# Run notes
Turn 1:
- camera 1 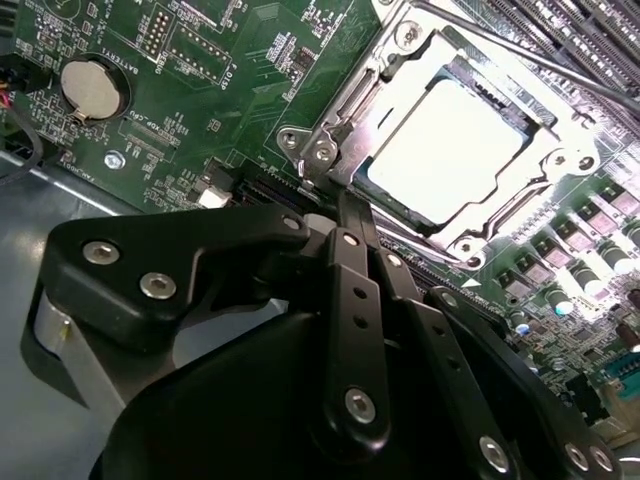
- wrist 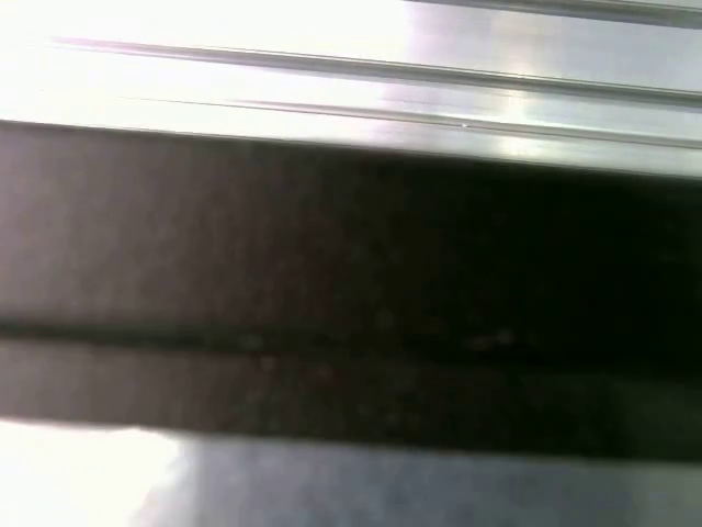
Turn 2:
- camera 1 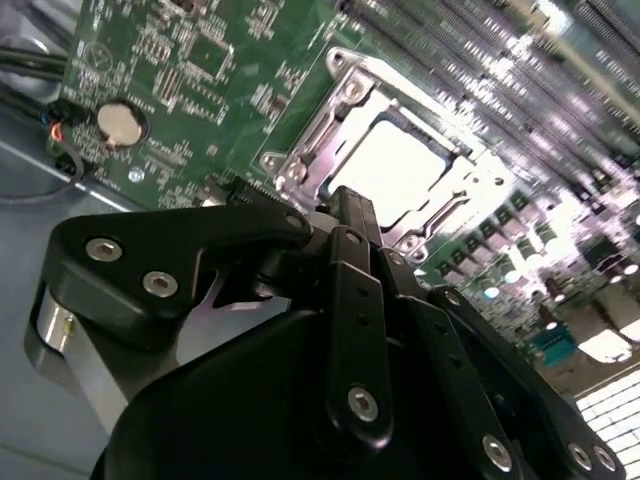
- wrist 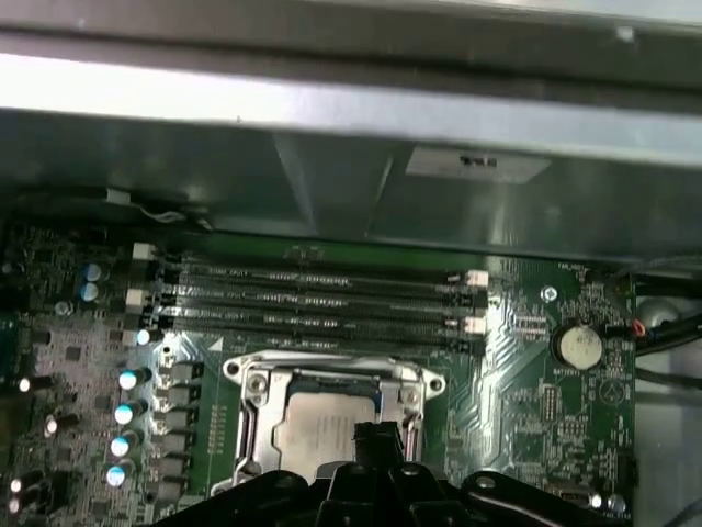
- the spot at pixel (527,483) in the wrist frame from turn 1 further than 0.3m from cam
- no
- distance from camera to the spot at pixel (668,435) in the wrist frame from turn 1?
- around 0.153m
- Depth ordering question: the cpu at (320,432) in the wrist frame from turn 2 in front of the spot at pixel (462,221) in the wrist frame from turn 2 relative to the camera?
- no
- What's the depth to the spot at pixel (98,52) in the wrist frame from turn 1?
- around 0.190m
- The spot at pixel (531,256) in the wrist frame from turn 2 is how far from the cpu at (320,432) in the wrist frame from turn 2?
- around 0.127m
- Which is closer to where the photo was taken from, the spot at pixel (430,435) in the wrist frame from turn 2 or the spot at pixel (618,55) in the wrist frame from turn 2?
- the spot at pixel (618,55) in the wrist frame from turn 2
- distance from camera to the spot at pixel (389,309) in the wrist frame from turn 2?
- around 0.205m
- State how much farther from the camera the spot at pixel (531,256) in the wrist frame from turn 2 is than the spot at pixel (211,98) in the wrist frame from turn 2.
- around 0.147m
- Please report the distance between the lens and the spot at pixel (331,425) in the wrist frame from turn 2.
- around 0.193m
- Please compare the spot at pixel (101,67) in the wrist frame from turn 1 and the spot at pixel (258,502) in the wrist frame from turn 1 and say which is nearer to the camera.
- the spot at pixel (258,502) in the wrist frame from turn 1
